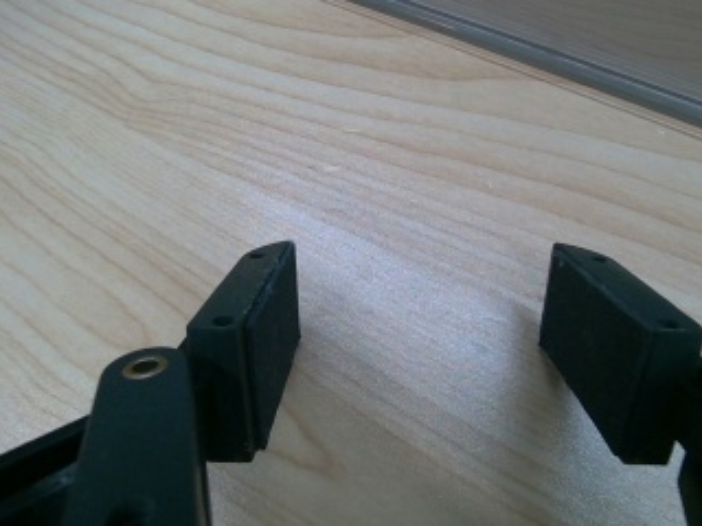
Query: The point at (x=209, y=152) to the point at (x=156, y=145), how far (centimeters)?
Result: About 1.6 centimeters.
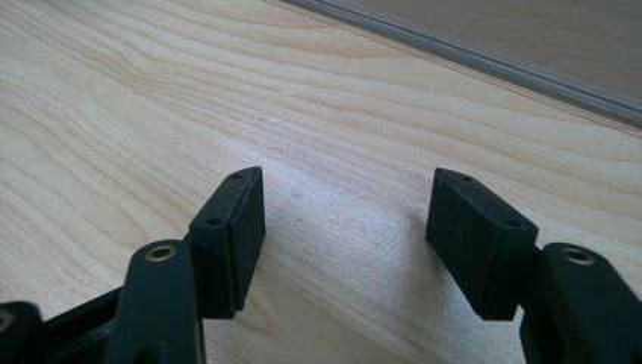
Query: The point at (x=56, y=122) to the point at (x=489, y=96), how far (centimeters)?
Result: About 17.8 centimeters.
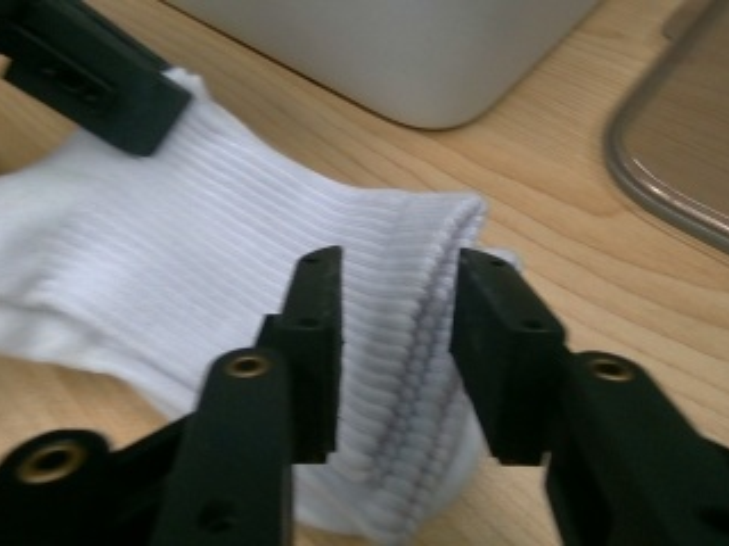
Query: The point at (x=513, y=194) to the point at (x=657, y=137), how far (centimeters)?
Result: About 6.5 centimeters.
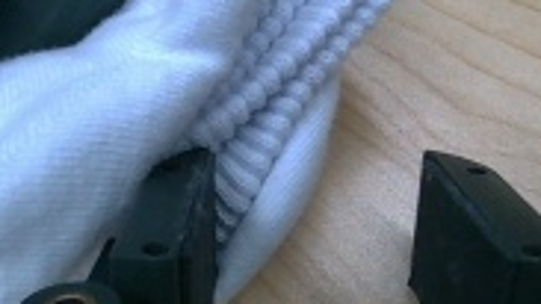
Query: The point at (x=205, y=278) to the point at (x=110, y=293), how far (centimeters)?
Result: About 1.9 centimeters.
